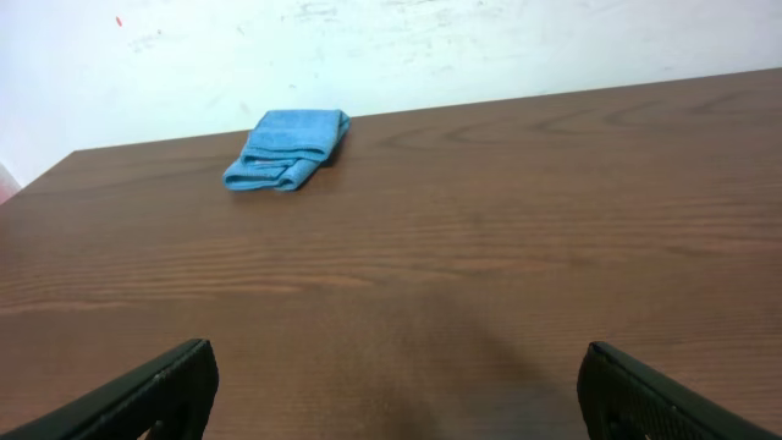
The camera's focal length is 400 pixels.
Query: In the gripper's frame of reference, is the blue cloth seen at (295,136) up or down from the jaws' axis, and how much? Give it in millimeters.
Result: Move the gripper 50 mm down.
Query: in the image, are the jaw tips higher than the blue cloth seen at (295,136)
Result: No.
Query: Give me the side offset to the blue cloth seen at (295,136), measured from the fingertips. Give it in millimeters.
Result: Approximately 123 mm to the left.
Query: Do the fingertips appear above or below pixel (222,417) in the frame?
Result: The fingertips appear above pixel (222,417) in the frame.
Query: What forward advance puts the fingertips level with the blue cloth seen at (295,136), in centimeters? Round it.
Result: Around 42 cm forward.
